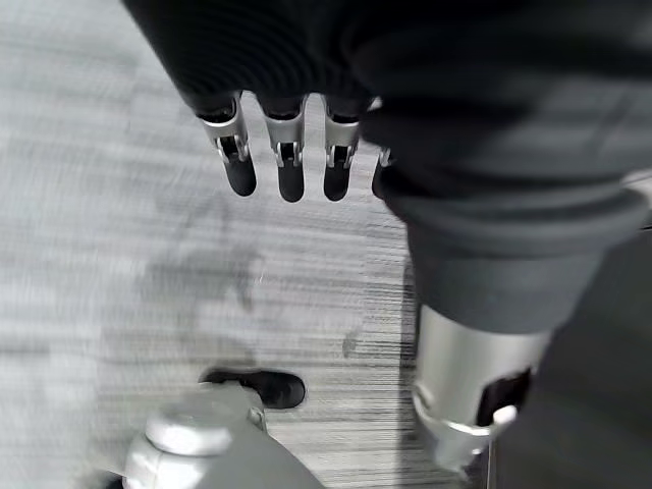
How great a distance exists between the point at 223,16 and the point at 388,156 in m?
0.046

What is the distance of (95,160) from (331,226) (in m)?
0.418

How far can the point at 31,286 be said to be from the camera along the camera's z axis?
0.512 meters

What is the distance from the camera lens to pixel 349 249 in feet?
2.006

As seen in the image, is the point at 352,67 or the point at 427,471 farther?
the point at 427,471

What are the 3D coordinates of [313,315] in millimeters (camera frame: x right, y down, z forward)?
(-33, 98, 591)

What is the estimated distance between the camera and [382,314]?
61.9 centimetres

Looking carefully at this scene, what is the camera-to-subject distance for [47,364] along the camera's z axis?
0.510m

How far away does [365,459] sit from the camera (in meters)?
0.600

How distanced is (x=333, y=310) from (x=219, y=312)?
0.204m

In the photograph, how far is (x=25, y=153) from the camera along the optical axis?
526 millimetres

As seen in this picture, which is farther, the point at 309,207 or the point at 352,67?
the point at 309,207

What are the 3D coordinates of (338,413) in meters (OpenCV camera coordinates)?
(0.015, 0.280, 0.593)

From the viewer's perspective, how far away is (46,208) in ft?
1.723

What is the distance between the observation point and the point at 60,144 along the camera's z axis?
0.537 metres

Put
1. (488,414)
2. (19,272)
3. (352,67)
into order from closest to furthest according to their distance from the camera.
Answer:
(352,67) < (488,414) < (19,272)

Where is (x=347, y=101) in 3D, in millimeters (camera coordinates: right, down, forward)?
(5, -49, 96)

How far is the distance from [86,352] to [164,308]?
0.444 ft

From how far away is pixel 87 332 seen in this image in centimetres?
52.2

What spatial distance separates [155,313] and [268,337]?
0.193 m

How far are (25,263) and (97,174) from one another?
7.07 inches

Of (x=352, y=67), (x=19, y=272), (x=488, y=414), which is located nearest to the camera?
(x=352, y=67)

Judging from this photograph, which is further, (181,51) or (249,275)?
(249,275)
